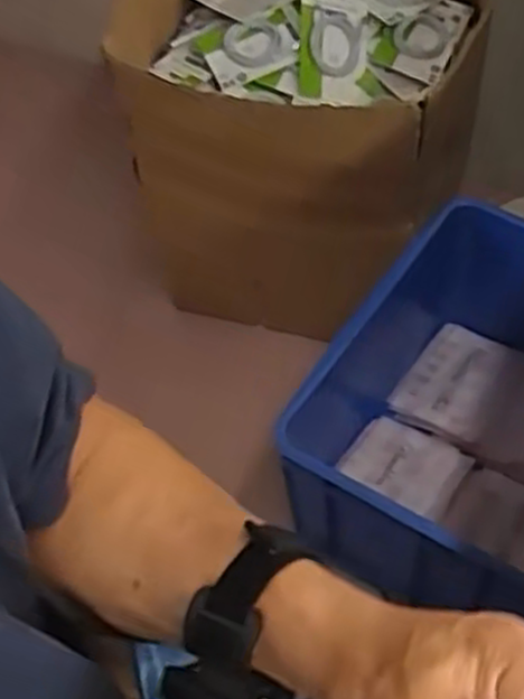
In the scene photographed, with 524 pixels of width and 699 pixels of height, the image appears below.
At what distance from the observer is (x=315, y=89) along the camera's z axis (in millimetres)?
1228

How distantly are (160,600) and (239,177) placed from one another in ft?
2.68

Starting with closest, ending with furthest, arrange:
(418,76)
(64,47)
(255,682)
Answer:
1. (255,682)
2. (418,76)
3. (64,47)

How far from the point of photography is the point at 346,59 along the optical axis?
1.25 metres

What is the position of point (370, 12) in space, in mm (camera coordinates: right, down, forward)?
(163, -491, 1264)

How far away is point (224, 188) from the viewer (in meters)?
1.16

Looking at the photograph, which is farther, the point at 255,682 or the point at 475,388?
the point at 475,388

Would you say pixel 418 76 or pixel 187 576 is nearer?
pixel 187 576

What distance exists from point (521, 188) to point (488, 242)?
0.51 metres

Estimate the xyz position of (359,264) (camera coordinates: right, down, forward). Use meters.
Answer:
(0.137, -0.114, 1.158)

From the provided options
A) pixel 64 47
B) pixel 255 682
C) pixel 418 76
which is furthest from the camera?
pixel 64 47

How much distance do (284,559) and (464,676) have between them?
0.10 m

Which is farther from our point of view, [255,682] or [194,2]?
[194,2]

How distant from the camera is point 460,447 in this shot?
4.070ft

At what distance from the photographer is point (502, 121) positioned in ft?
4.92

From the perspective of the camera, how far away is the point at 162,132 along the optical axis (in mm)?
1140

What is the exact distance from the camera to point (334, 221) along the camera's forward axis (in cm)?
115.2

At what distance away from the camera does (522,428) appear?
1.26 meters

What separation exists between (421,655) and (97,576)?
0.17m

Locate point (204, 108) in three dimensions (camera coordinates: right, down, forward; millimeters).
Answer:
(-65, -288, 1053)

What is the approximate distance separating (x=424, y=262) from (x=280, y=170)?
0.23 metres

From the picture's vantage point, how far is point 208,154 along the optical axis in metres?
1.13

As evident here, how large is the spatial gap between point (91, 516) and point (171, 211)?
3.082ft
